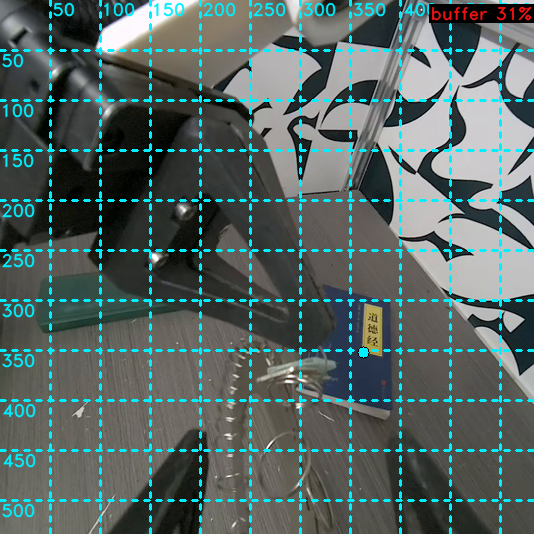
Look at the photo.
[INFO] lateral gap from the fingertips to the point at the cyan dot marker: 0.097 m to the right
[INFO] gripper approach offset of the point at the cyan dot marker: 0.331 m
